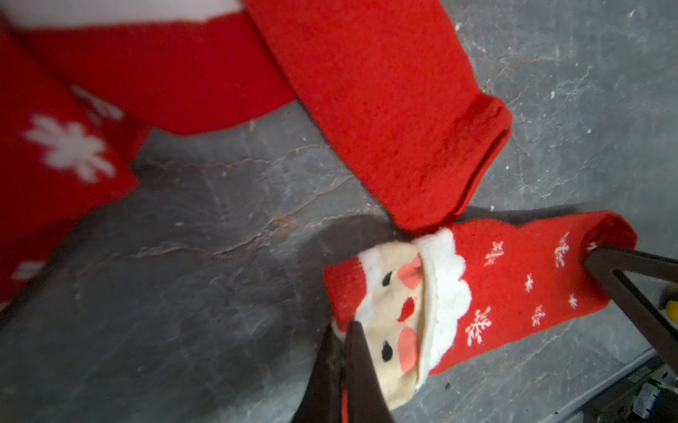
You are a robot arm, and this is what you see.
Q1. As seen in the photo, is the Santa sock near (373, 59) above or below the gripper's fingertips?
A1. Above

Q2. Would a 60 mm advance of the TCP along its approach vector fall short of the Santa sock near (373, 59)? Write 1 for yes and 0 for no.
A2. 0

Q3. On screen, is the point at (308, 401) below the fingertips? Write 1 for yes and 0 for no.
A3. 1

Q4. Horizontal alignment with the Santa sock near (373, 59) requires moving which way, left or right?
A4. Right

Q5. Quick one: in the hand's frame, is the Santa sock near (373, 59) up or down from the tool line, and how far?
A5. Up: 94 mm

